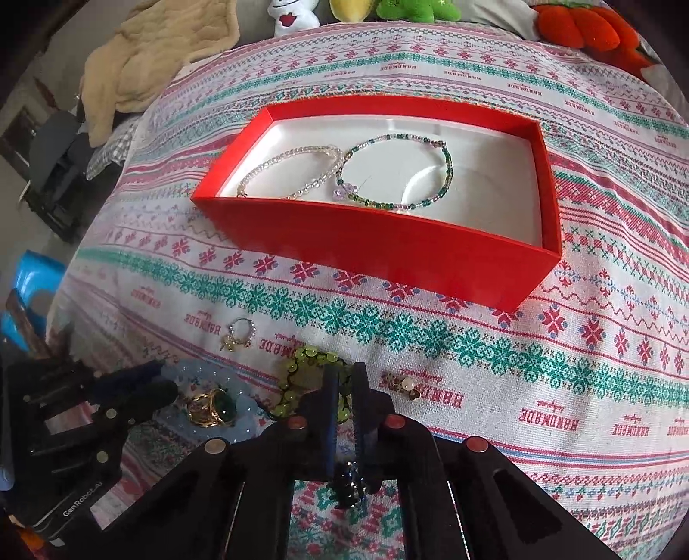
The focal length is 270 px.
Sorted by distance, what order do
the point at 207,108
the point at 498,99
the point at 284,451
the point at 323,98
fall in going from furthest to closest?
the point at 207,108 → the point at 498,99 → the point at 323,98 → the point at 284,451

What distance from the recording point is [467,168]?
113 mm

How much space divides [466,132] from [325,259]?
109 millimetres

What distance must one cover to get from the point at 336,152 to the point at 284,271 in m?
0.079

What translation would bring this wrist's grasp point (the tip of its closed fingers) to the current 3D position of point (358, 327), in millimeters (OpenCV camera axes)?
(5, -24, 5)

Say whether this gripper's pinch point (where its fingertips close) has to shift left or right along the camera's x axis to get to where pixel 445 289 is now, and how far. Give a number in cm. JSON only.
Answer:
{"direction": "right", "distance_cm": 4.7}

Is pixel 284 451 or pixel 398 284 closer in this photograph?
pixel 284 451

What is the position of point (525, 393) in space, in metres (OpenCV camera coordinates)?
(0.086, 0.043, 0.100)

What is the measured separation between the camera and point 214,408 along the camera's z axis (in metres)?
0.129

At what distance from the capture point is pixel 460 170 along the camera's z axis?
0.373 feet

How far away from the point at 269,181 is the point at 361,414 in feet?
0.438

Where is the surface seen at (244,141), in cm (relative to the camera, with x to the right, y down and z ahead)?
(-6.8, -10.8, 14.5)

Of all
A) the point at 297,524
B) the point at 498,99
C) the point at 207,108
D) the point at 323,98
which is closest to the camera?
the point at 297,524

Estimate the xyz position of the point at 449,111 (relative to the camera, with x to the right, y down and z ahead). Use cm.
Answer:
(5.9, -10.8, 11.3)

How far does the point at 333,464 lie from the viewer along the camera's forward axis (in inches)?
2.67

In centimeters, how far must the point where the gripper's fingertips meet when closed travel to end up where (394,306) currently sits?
4.2

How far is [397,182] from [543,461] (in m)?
0.161

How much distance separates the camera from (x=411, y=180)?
120 millimetres

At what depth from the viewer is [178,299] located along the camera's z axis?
0.561 feet

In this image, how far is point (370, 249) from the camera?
0.378ft

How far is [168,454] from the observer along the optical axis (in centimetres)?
12.4

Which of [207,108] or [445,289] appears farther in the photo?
[207,108]

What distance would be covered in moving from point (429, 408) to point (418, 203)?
0.095m

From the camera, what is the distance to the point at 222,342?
6.01 inches

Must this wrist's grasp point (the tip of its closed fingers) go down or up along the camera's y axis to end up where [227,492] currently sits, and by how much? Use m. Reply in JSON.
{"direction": "down", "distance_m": 0.017}

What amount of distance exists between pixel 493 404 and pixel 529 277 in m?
0.060

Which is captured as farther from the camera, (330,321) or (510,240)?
(330,321)
